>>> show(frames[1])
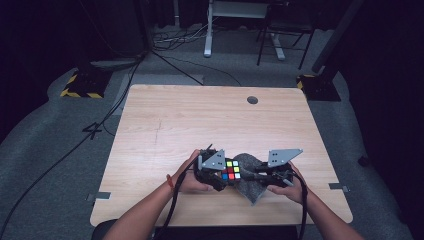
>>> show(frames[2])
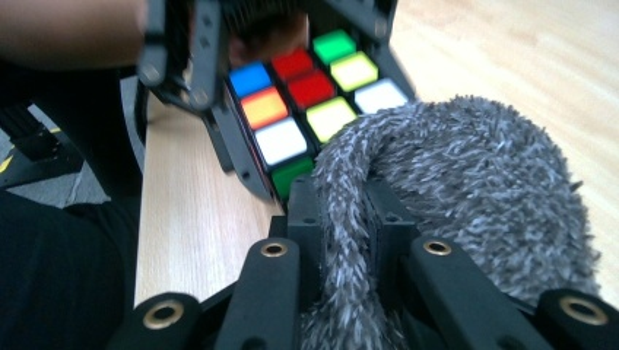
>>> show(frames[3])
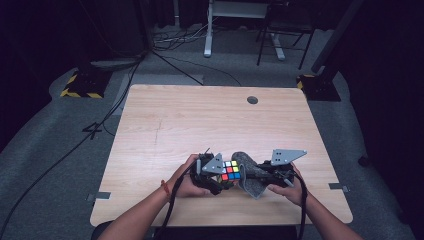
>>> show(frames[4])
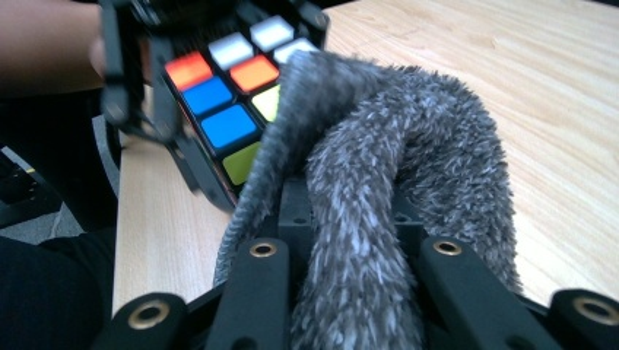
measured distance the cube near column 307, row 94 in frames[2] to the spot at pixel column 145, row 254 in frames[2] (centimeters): 17
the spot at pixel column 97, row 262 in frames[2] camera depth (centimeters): 23
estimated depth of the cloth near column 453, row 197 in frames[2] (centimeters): 9
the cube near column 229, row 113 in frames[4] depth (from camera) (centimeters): 13
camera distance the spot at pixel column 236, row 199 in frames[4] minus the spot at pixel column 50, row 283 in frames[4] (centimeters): -9
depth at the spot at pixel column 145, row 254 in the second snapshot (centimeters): 21
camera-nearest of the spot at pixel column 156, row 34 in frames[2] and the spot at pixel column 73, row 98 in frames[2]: spot at pixel column 156, row 34 in frames[2]
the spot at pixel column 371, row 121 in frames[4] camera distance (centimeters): 9
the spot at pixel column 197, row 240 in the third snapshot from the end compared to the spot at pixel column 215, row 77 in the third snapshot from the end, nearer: spot at pixel column 215, row 77 in the third snapshot from the end
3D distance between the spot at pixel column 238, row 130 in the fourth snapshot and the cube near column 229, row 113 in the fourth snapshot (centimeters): 1
